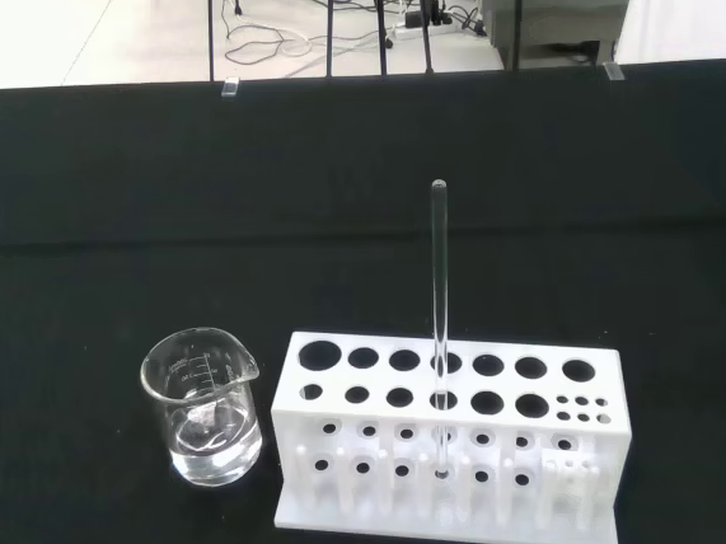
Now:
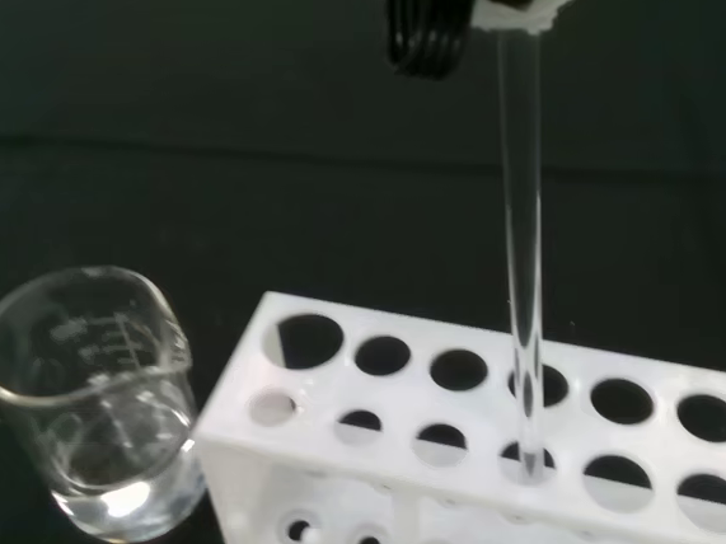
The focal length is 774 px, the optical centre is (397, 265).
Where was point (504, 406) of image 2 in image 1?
[429, 375]
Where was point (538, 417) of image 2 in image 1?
[445, 378]
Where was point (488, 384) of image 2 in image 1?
[421, 365]
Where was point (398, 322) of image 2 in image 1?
[369, 339]
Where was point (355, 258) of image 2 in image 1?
[326, 303]
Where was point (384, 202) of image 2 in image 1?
[339, 264]
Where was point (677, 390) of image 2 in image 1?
[515, 356]
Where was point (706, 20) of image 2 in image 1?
[541, 110]
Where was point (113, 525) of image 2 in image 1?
[214, 473]
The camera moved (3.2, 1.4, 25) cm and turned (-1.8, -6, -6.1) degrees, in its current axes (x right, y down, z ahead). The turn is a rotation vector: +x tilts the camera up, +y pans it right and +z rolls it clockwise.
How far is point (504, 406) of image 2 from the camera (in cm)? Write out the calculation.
Same point in image 1: (429, 375)
Lens distortion: small
Without the rotation = (429, 375) rotated by (1.8, 6, 6.1) degrees = (500, 358)
Shift in y = 358 - 406 = -48 px
Pixels from centre = 358 - 265 = 93 px
Depth = (focal length * move down - pixels from centre * move ahead) / shift = (774 * 1.4 - 93 * 25) / (-48) = (1083.6 - 2325) / (-48) = -1241.4 / (-48) = 25.9 cm
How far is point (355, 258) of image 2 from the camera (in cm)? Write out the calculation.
Same point in image 1: (326, 303)
Lens distortion: small
Without the rotation = (326, 303) rotated by (1.8, 6, 6.1) degrees = (405, 275)
Shift in x = 405 - 355 = 50 px
Pixels from centre = 405 - 397 = 8 px
Depth = (focal length * move right - pixels from centre * move ahead) / shift = (774 * 3.2 - 8 * 25) / 50 = (2476.8 - 200) / 50 = 2276.8 / 50 = 45.5 cm
